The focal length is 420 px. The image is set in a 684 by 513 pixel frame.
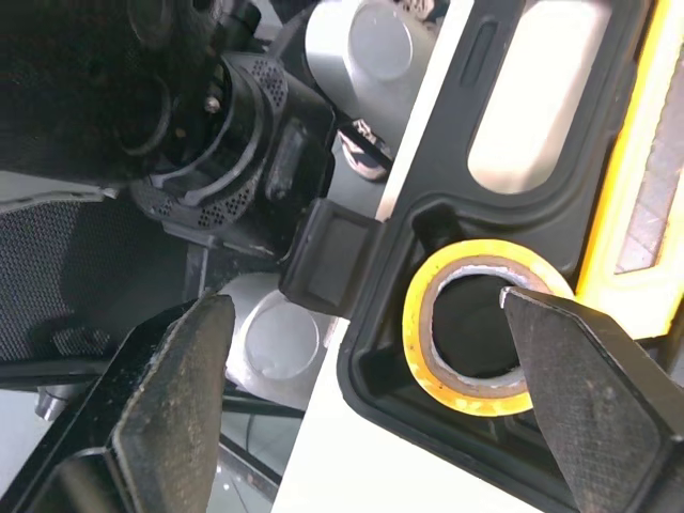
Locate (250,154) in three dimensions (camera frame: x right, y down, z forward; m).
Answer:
(-0.049, -0.055, 0.227)

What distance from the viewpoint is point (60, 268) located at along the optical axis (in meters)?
0.551

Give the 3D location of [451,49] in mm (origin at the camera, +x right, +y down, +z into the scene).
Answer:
(42, -78, 157)

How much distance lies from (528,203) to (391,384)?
67 millimetres

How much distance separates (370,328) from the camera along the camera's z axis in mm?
125

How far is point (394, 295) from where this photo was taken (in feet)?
0.414

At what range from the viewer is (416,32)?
324 mm

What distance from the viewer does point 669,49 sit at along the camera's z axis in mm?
115

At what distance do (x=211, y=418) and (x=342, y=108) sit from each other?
0.298 m

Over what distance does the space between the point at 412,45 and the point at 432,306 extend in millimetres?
271

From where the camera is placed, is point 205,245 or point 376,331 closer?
point 376,331

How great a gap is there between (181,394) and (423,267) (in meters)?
0.075

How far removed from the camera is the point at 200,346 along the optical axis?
7.6cm

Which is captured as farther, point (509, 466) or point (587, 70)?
point (587, 70)

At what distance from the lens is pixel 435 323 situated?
0.415ft

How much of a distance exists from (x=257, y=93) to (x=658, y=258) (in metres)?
0.203

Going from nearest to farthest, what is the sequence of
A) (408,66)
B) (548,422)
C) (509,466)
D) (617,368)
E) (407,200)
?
1. (617,368)
2. (548,422)
3. (509,466)
4. (407,200)
5. (408,66)

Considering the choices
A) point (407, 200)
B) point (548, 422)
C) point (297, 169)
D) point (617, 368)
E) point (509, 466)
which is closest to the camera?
point (617, 368)

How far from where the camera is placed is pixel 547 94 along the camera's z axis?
14.3cm

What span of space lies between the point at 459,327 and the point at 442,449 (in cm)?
3.4

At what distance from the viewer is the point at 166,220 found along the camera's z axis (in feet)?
0.847

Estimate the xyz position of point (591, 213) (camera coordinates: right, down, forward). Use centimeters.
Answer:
(7.2, -1.2, 11.9)
